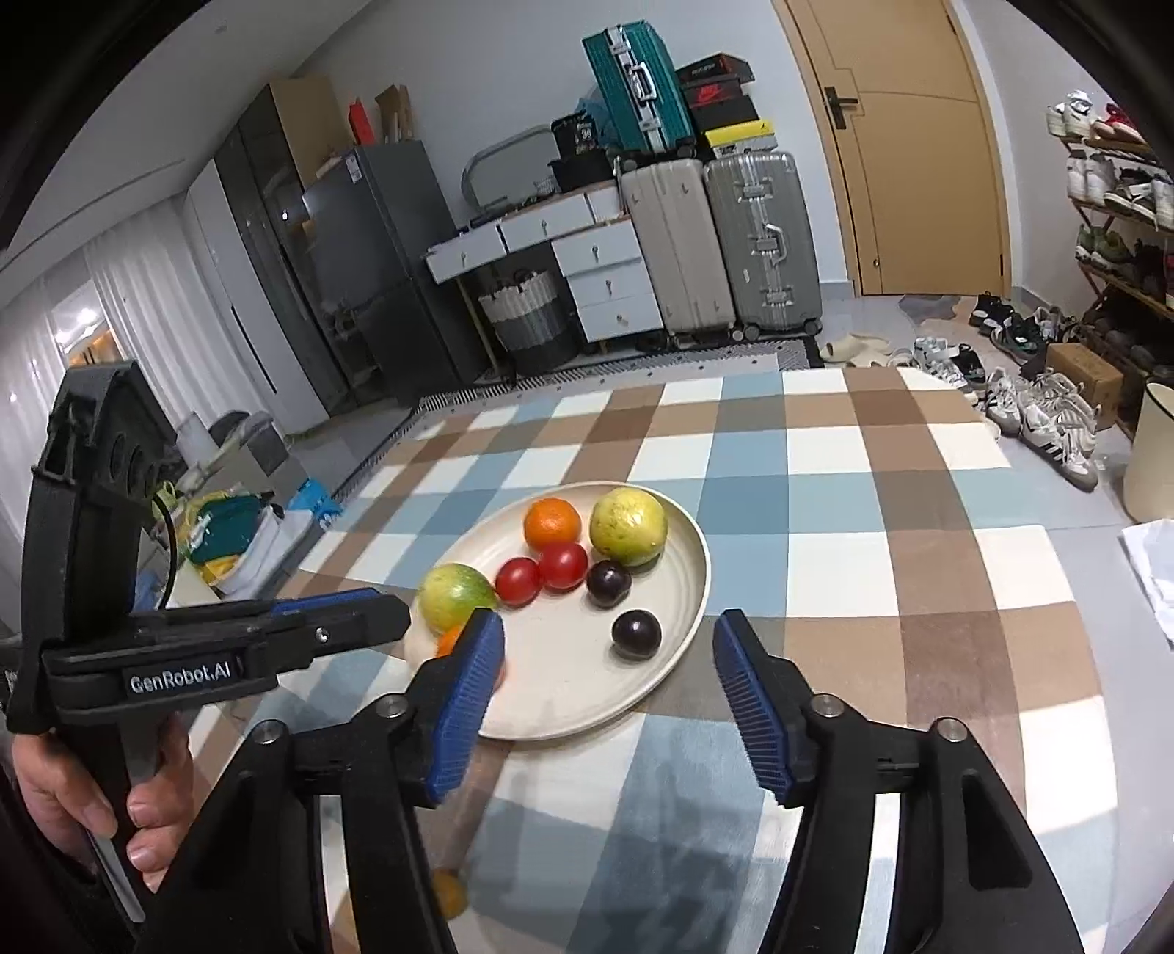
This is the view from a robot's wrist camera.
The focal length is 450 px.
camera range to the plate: 21.5 centimetres
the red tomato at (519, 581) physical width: 2.8 centimetres
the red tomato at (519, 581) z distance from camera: 25.6 centimetres
